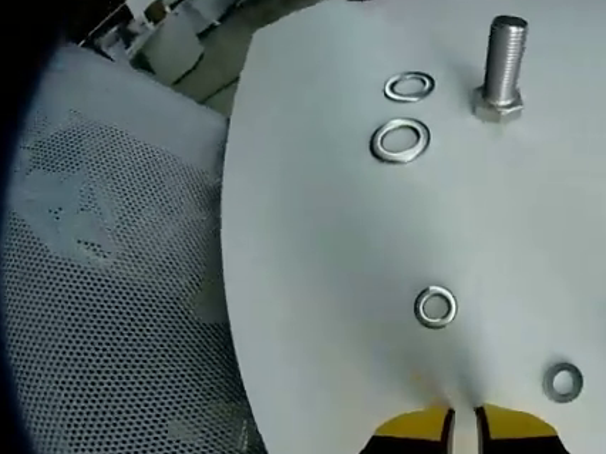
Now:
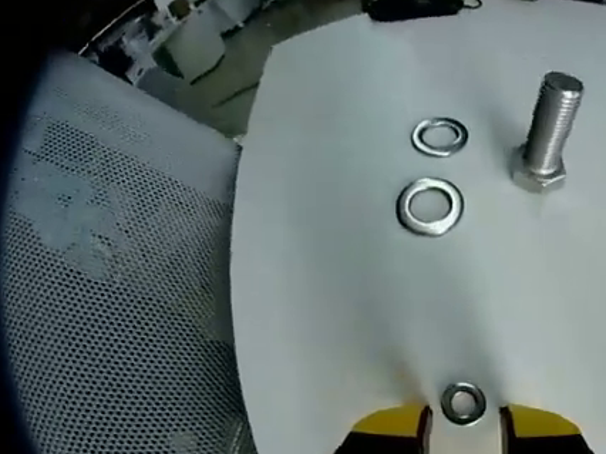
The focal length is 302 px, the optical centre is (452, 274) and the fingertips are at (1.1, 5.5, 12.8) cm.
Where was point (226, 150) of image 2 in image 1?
[215, 120]
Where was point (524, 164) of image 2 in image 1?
[483, 98]
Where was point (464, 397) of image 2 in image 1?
[436, 301]
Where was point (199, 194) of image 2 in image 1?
[191, 167]
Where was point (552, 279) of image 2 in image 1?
[515, 192]
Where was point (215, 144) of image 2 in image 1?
[203, 115]
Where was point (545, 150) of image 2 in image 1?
[501, 83]
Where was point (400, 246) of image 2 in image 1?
[374, 176]
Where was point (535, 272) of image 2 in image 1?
[498, 187]
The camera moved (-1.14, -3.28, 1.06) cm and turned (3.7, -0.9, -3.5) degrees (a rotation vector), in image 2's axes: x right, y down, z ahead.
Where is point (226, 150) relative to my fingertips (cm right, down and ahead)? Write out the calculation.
In image 1: (215, 120)
Lens distortion: too large to triangulate
Estimated depth ≈ 17.8 cm
Right of the camera ≈ -18.3 cm
Down from the camera ≈ -10.1 cm
Offset = (right, down, depth) - fingertips = (-18.3, -10.1, 17.8) - (1.1, 5.5, 12.8) = (-19.4, -15.6, 5.0) cm
Is that point where the fingertips would close? no
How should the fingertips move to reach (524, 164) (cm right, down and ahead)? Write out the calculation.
In image 1: (483, 98)
Lens distortion: too large to triangulate
Estimated depth ≈ 15.3 cm
Right of the camera ≈ 3.9 cm
Down from the camera ≈ -6.0 cm
Offset = (right, down, depth) - fingertips = (3.9, -6.0, 15.3) - (1.1, 5.5, 12.8) = (2.8, -11.5, 2.5) cm
Is that point where the fingertips would close? no
